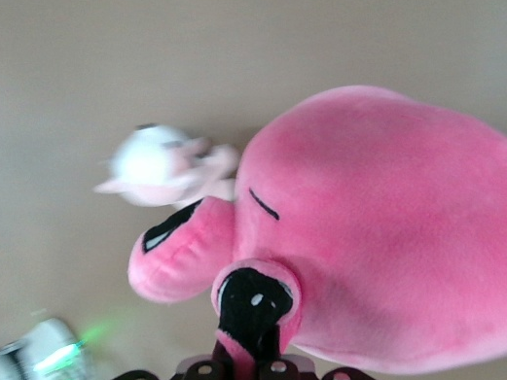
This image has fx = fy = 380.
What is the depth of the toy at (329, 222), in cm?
17.3
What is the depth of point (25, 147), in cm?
89.3
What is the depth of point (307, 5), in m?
0.491
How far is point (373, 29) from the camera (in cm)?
46.0
